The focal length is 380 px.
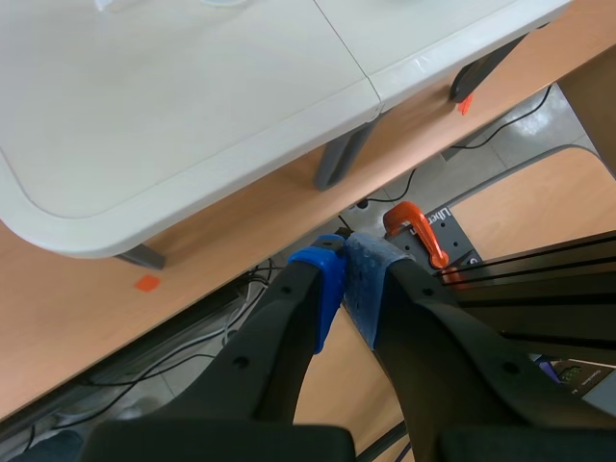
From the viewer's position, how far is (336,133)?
0.297m

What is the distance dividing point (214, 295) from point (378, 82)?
1.455 feet

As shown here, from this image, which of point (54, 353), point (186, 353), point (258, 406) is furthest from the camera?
point (186, 353)

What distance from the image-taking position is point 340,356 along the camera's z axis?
46.2cm

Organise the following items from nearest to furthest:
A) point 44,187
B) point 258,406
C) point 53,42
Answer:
1. point 258,406
2. point 44,187
3. point 53,42

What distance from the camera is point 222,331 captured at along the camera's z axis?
111.2cm

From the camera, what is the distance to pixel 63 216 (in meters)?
0.245

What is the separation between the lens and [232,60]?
0.282m

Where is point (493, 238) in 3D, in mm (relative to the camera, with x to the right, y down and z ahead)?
(251, -1, 518)

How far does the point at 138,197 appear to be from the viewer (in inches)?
10.08

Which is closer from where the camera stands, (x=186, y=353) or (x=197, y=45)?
(x=197, y=45)

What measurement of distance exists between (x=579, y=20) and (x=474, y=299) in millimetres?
604

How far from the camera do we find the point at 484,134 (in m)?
1.298

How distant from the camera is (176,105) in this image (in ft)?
0.887

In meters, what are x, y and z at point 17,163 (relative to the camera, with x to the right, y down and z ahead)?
(-0.193, -0.050, 0.247)

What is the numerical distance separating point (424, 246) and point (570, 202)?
245 millimetres

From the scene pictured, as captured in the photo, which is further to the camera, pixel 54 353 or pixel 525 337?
pixel 54 353

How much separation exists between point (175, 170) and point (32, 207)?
0.093 m

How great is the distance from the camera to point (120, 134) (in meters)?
0.261

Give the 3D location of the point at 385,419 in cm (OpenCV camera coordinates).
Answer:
(9.1, 21.9, 45.6)

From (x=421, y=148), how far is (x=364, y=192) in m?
0.111

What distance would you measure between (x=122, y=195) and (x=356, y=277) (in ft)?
0.648

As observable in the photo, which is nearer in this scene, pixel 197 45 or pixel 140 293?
pixel 197 45
